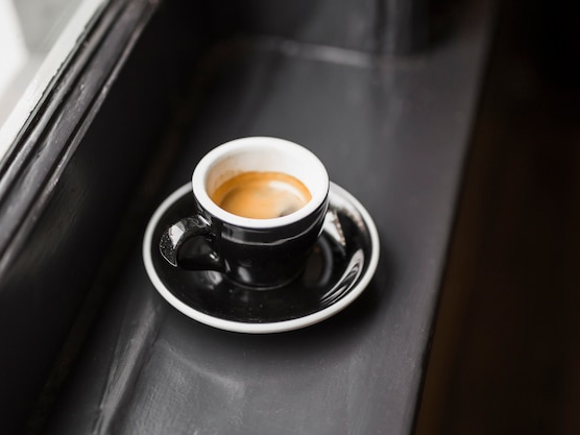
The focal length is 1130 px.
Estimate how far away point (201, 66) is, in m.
0.694
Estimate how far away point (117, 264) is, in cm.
57.7
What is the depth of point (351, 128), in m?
0.645
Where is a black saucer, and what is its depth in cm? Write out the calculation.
Pixel: (276, 304)
Edge pixels: (151, 281), (375, 266)
Apparent size = √((375 − 151)² + (281 − 266)²) = 225 px
Actual size ≈ 10.8 cm
Distance = focal length × actual size / apparent size = 1130 × 10.8 / 225 = 54.2 cm
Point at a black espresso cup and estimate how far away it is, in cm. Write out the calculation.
Pixel: (251, 212)
Edge pixels: (176, 266), (318, 160)
Apparent size = √((318 − 176)² + (266 − 160)²) = 177 px
Actual size ≈ 8.5 cm
Distance = focal length × actual size / apparent size = 1130 × 8.5 / 177 = 54.3 cm
